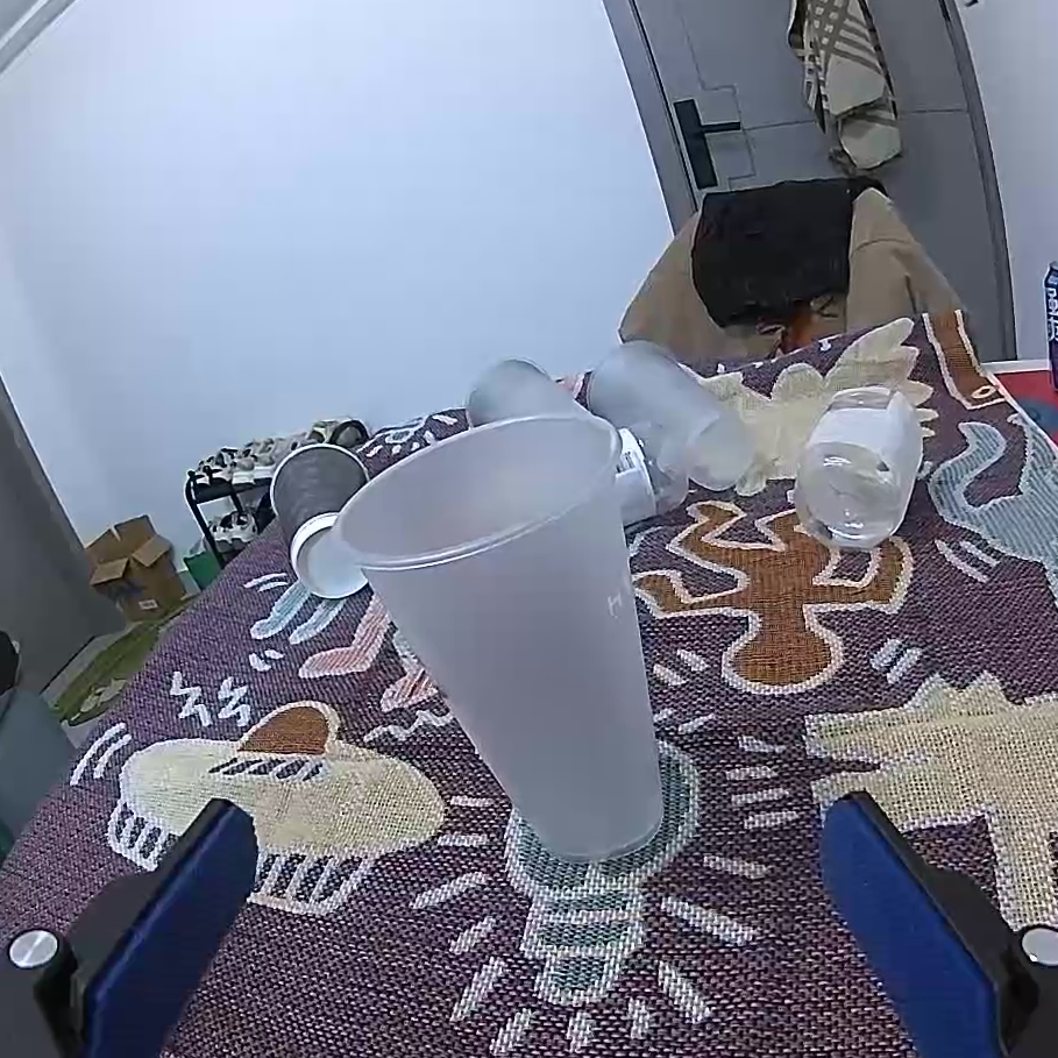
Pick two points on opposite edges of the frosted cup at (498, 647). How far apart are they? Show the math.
Actual size: about 13.8 cm
Edge pixels: (470, 430), (521, 817)
Size in pixels = sqrt((521 - 470)^2 + (817 - 430)^2) = 390 px
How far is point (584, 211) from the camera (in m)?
1.673
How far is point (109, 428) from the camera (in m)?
2.333
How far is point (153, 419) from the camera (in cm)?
227.9
